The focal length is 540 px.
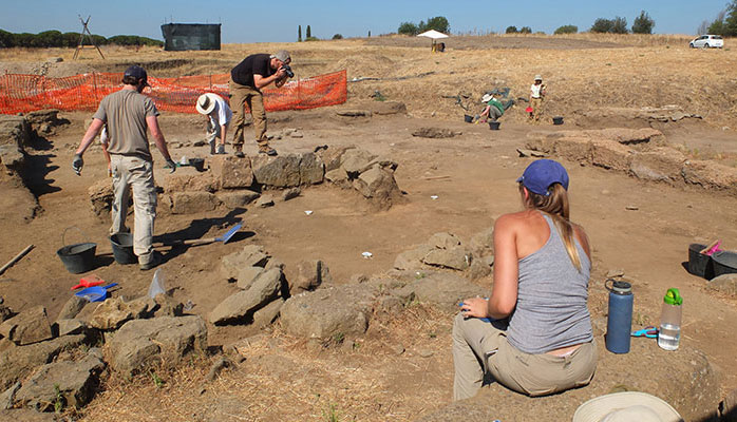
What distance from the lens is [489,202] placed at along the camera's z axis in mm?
8703

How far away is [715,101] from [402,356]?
1758cm

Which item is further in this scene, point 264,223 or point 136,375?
point 264,223

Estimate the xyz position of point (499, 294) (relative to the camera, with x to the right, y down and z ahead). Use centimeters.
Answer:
(68, 43, 276)

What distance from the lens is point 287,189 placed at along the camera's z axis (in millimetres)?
9195

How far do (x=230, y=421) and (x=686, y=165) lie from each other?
8.78m

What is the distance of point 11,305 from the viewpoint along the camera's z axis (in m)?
5.66

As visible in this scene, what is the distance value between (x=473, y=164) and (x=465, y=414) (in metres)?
9.05

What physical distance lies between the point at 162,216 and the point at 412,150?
6.61 m

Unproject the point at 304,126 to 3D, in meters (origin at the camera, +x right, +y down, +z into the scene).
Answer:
(-2.01, -2.67, 16.86)

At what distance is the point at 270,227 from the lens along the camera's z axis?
303 inches

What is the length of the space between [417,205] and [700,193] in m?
4.69

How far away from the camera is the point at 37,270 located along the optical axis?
6449 millimetres

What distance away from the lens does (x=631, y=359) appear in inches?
131

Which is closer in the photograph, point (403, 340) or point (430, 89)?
point (403, 340)

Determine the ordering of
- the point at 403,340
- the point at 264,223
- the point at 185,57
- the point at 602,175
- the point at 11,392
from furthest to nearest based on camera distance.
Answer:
the point at 185,57 > the point at 602,175 > the point at 264,223 > the point at 403,340 > the point at 11,392

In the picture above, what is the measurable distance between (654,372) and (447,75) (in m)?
21.1

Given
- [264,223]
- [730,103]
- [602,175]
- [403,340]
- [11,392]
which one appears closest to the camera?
[11,392]

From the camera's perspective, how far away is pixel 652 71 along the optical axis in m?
19.5

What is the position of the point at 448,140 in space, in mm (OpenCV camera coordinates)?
(2143, -1888, 14406)

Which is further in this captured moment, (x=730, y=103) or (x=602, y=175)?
(x=730, y=103)

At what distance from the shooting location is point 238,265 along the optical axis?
6031 millimetres

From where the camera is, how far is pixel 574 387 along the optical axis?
2898mm
